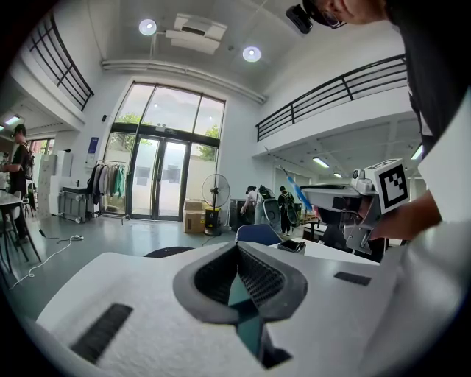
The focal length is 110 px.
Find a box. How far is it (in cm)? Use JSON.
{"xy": [193, 219], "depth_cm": 249.5}
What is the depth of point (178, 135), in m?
3.045
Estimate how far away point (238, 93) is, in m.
3.592
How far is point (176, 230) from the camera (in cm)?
242.8
